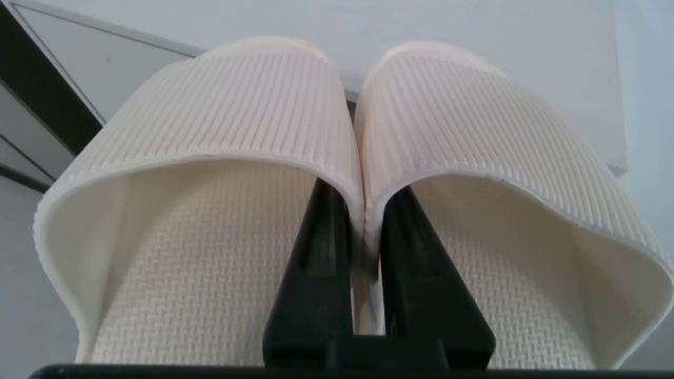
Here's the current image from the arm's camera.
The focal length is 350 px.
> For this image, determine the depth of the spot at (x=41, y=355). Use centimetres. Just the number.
94.1
